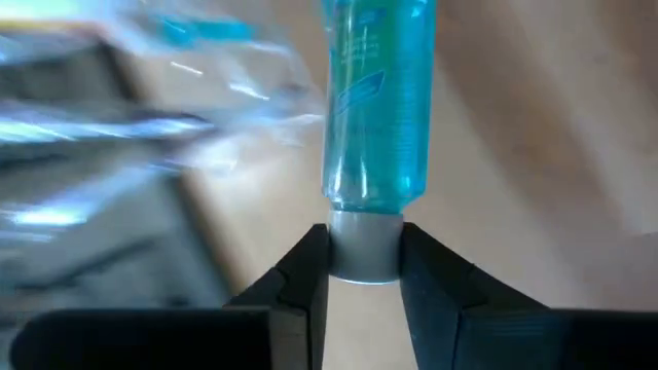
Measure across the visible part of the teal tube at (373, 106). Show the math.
True size ≈ 2.8 cm
Edge pixels: (329, 106), (428, 107)
Size in pixels = √((428 - 329)² + (107 - 106)²) = 99 px
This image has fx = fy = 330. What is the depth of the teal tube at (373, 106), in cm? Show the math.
Distance = focal length × true size / size in pixels = 330 × 2.8 / 99 = 9.3 cm
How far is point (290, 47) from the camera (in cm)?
24.9
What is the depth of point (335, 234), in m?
0.094
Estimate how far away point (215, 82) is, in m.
0.310
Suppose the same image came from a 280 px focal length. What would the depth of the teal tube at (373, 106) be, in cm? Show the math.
Distance = focal length × true size / size in pixels = 280 × 2.8 / 99 = 7.9 cm
